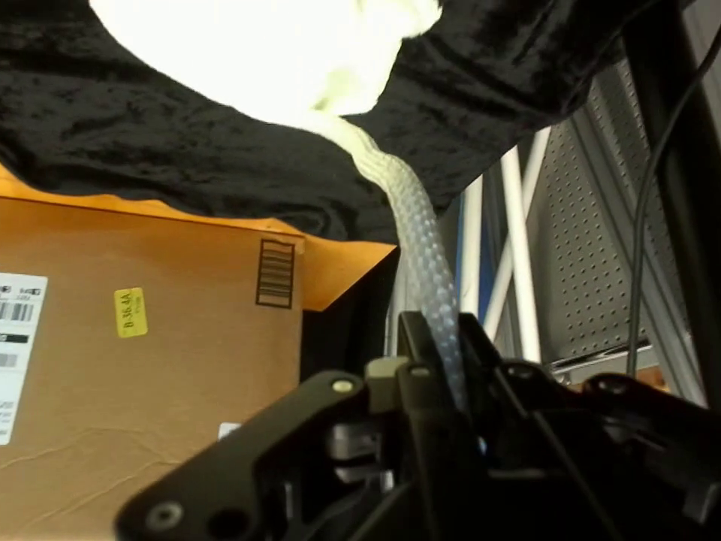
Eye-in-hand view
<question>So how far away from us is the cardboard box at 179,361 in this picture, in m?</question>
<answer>0.525</answer>
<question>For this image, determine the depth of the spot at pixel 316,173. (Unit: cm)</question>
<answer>50.2</answer>
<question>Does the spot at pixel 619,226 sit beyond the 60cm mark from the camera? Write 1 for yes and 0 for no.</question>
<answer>1</answer>
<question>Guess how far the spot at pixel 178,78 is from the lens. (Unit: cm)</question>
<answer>30.2</answer>
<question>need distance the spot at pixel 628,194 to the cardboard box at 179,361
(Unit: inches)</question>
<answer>34.5</answer>
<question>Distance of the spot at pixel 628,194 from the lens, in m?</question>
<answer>1.043</answer>
